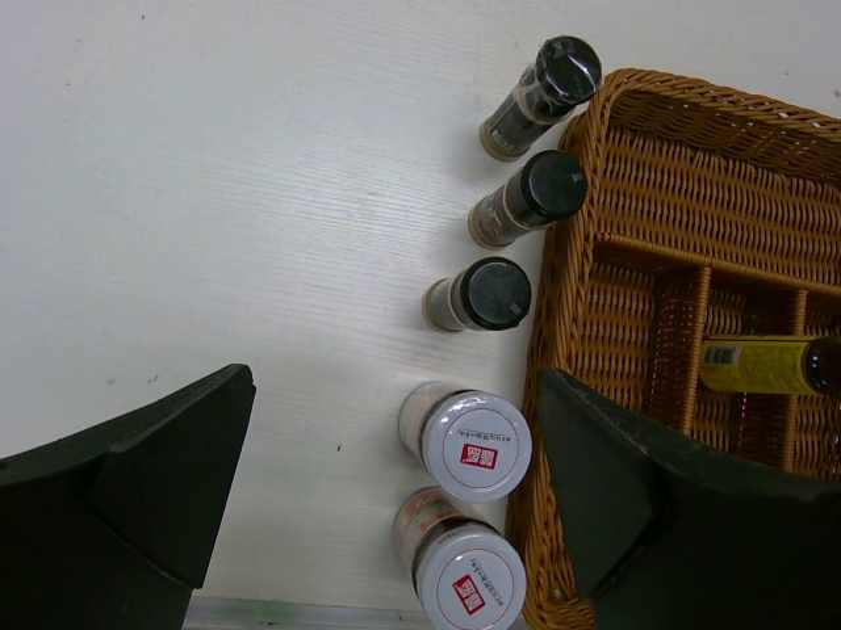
(1) 2 centimetres wide hole, the black cap near (494,292) pass or not
Yes or no?
Solution: no
(2) How wide does the dark jar near (561,79) measure in centimetres?
Solution: approximately 3.6 centimetres
(3) How far is the black cap near (494,292) to the dark jar near (561,79) in centimetres?
Solution: approximately 12.9 centimetres
